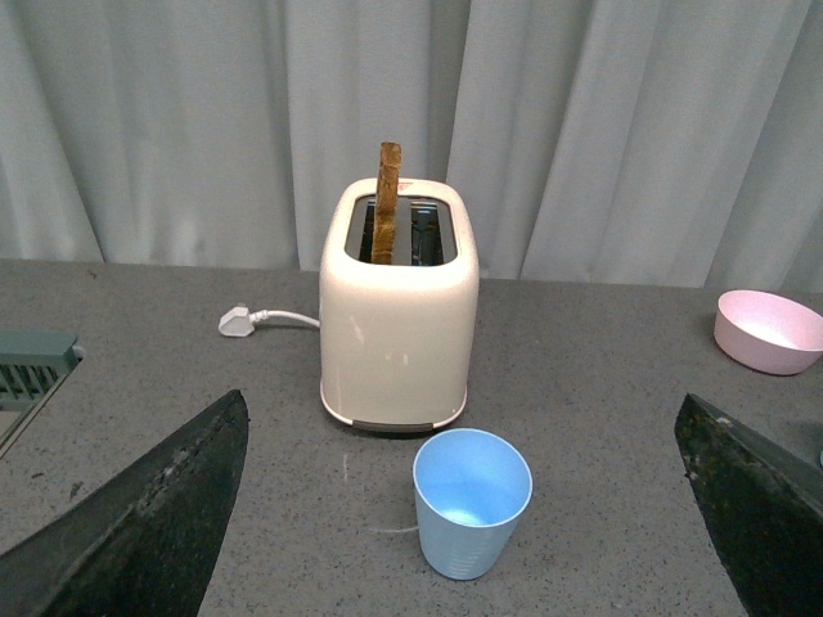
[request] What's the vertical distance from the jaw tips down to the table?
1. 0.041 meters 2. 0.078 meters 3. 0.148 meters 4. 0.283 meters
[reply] 4
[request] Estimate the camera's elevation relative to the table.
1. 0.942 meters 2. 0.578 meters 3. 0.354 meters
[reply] 3
